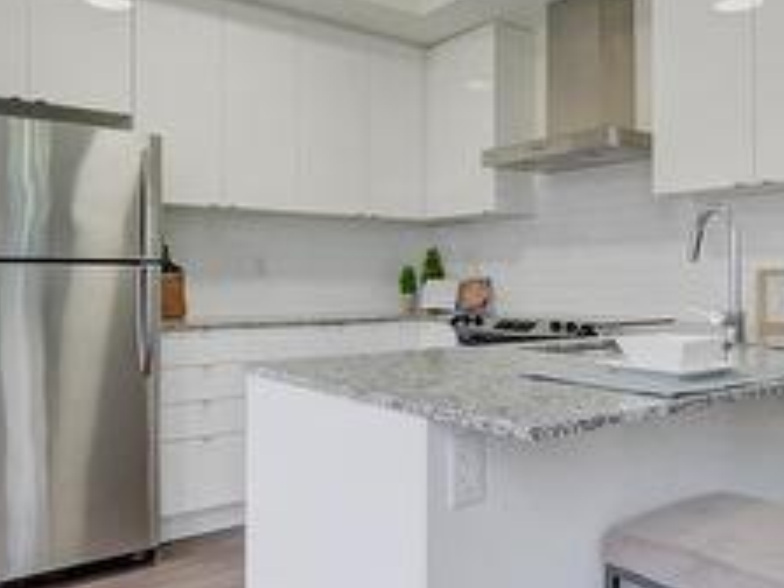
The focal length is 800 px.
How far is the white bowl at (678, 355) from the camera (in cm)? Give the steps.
Edges: (619, 351), (727, 351)
True size ≈ 20.5 cm
Apparent size = 727 - 619 = 108 px
Depth = focal length × true size / apparent size = 800 × 20.5 / 108 = 151.9 cm
